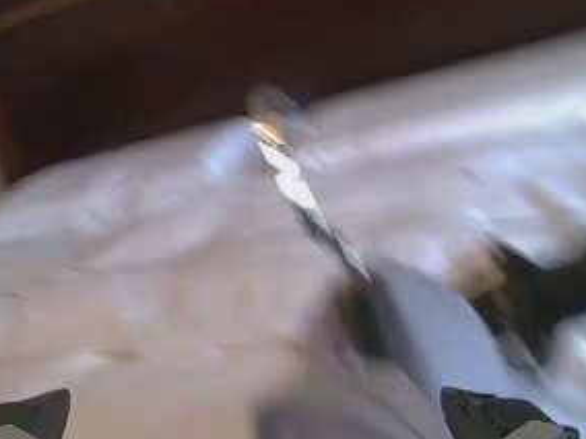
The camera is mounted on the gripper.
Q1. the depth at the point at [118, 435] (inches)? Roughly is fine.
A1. 35 inches

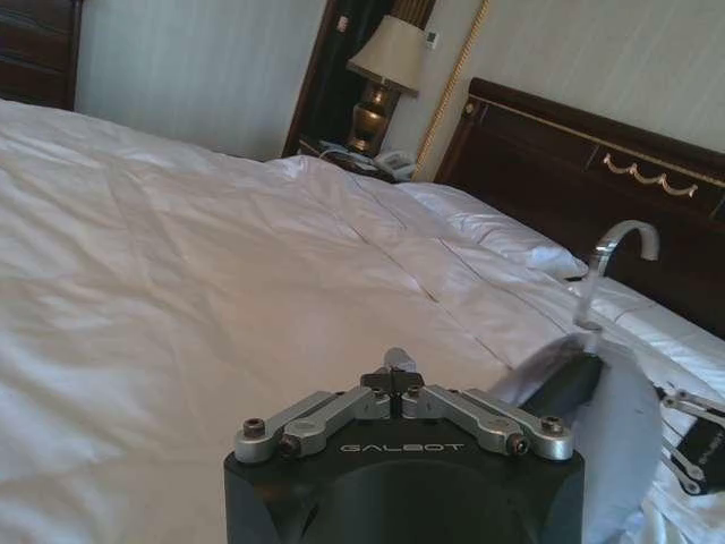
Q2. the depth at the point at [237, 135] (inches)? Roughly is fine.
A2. 142 inches

